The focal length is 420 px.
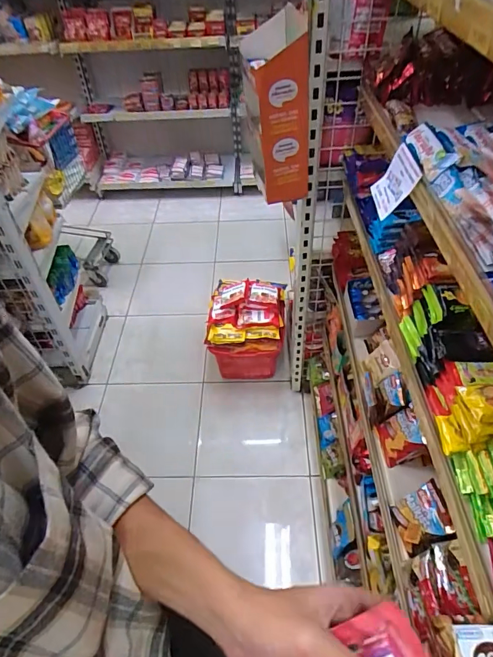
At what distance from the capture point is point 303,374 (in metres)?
1.633

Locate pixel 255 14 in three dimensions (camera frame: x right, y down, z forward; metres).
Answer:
(0.042, -1.555, 2.092)

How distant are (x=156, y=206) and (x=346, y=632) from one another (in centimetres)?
253.2

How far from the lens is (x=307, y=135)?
0.892m

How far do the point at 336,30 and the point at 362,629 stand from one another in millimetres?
997

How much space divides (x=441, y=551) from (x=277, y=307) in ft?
3.213

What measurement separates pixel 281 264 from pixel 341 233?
0.992m

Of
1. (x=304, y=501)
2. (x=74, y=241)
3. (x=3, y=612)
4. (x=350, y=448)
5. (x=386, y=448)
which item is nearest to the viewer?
(x=3, y=612)

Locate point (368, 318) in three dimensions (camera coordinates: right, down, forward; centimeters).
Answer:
(29.0, -2.4, 100.7)

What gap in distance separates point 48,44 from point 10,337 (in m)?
2.310

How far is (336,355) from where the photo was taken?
3.788 ft

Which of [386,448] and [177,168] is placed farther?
[177,168]

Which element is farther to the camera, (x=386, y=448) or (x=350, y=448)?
(x=350, y=448)

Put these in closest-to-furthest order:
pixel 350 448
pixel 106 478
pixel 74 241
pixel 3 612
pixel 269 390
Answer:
1. pixel 3 612
2. pixel 106 478
3. pixel 350 448
4. pixel 269 390
5. pixel 74 241

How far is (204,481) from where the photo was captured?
1477 millimetres

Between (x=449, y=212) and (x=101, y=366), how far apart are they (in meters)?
1.569

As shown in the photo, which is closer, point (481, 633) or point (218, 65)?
point (481, 633)

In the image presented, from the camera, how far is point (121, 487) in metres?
0.367

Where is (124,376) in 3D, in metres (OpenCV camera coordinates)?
(-0.502, 0.197, 1.743)

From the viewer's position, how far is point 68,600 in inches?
10.13

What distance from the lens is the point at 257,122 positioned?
0.976 m

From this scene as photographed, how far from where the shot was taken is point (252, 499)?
143.4 centimetres

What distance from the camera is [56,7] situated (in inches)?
79.02
